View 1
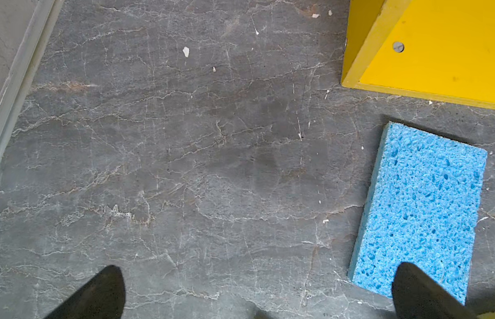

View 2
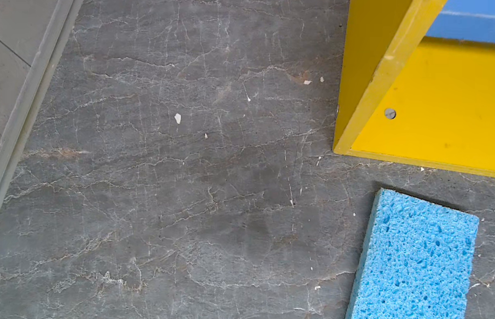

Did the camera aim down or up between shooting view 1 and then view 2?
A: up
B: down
A
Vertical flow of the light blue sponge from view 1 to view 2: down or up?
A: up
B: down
B
